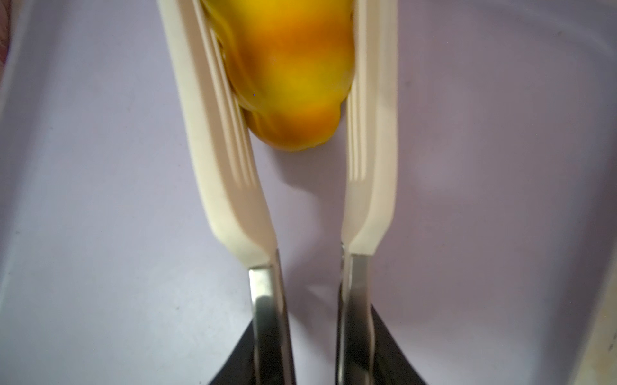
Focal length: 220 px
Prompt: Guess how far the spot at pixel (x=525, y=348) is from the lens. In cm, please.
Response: 10.6

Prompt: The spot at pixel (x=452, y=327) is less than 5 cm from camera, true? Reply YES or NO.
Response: NO.

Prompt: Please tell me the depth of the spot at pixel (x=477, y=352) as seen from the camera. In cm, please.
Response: 10.6

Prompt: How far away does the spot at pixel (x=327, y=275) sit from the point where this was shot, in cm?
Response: 10.4

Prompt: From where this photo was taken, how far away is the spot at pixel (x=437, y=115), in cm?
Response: 10.1

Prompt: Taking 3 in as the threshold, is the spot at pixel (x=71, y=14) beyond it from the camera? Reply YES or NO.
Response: YES.

